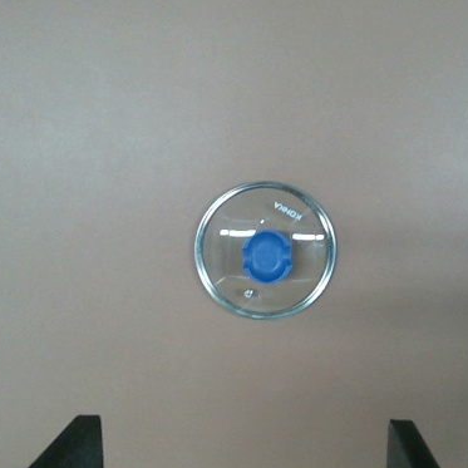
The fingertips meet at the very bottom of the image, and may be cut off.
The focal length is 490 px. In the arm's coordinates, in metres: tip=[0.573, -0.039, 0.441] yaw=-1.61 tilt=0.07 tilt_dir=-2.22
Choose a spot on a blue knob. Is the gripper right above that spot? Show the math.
Blue knob: at (267, 251)
Spot straight below the gripper: (248, 275)
Error right in the image: about 0.023 m
Error up in the image: about 0.028 m
Image right, in the arm's axes = (cos(yaw), sin(yaw)) = (cos(-1.61), sin(-1.61)) = (-0.039, -0.999)
Image up, in the arm's axes = (-sin(yaw), cos(yaw)) = (0.999, -0.039)
Move = error right * image right + error up * image up = 0.023 * (-0.039, -0.999) + 0.028 * (0.999, -0.039) = (0.027, -0.024) m
Target = tip + move = (0.573, -0.039) + (0.027, -0.024) = (0.600, -0.063) m
Length of the move = sqrt(0.027^2 + (-0.024)^2) = 0.036 m
Lined up (within 0.02 m)? 0.036 >= 0.02, so no
